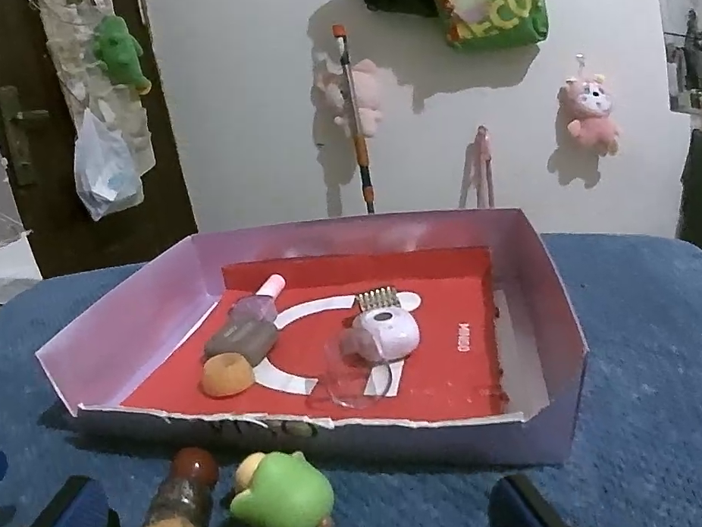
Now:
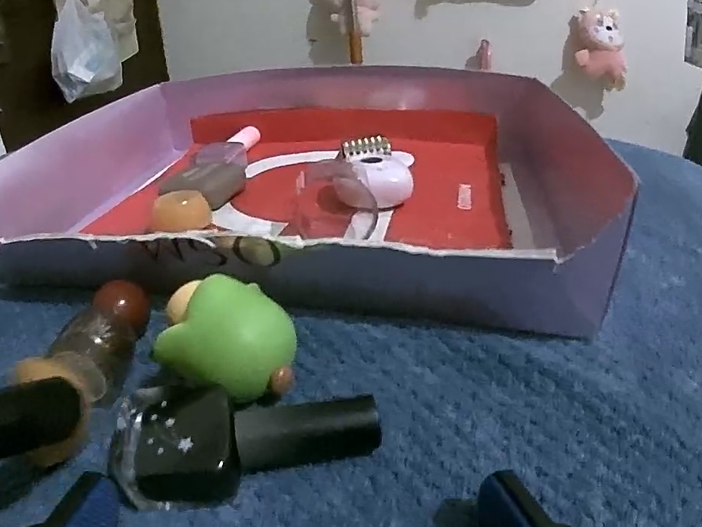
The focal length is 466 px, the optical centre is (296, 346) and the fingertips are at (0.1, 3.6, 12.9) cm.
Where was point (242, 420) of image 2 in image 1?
out of view
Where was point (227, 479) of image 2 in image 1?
out of view
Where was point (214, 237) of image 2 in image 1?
[266, 420]
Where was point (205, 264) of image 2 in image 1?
[259, 437]
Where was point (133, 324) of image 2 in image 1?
[208, 482]
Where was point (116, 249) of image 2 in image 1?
[185, 423]
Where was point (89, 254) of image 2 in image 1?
[162, 425]
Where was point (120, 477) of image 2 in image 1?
out of view
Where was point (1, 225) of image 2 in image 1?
[73, 386]
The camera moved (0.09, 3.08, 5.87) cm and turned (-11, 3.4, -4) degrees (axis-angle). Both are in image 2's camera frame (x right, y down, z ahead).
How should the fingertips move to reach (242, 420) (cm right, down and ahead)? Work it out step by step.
Same point in image 1: out of view, so can't triangulate
Estimated depth ≈ 13.2 cm
Right of the camera = (x − centre x) × depth ÷ focal length = (242 − 296) × 13.2 ÷ 466 = -1.5 cm
Down from the camera = (y − centre y) × depth ÷ focal length = (420 − 346) × 13.2 ÷ 466 = 2.1 cm
From the fingertips = (right, down, depth) − fingertips = (-1.5, 2.1, 13.2) − (0.1, 3.6, 12.9) = (-1.6, -1.5, 0.3) cm
If I closed now, would that point be between the fingertips? maybe
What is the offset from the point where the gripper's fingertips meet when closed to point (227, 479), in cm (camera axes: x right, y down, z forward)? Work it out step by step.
Same point in image 1: out of view, so can't triangulate
Estimated depth ≈ 12.1 cm
Right of the camera = (x − centre x) × depth ÷ focal length = (227 − 296) × 12.1 ÷ 466 = -1.8 cm
Down from the camera = (y − centre y) × depth ÷ focal length = (479 − 346) × 12.1 ÷ 466 = 3.5 cm
From the fingertips = (right, down, depth) − fingertips = (-1.8, 3.5, 12.1) − (0.1, 3.6, 12.9) = (-1.9, -0.1, -0.8) cm
If I closed now, would that point be between the fingertips? yes
